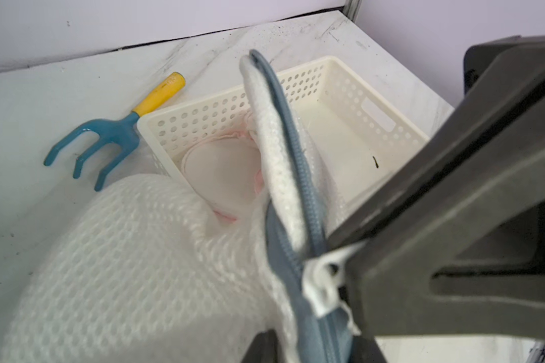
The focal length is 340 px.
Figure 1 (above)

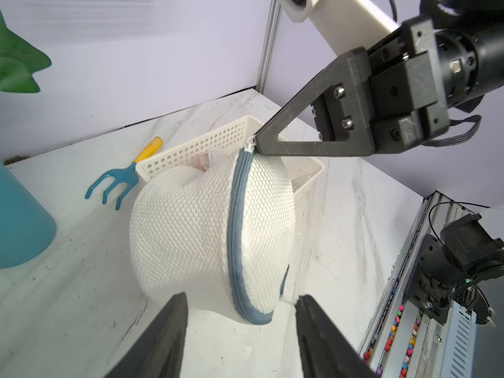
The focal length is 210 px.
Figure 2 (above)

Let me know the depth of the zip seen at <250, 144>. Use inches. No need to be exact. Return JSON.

{"estimate_in": 6}

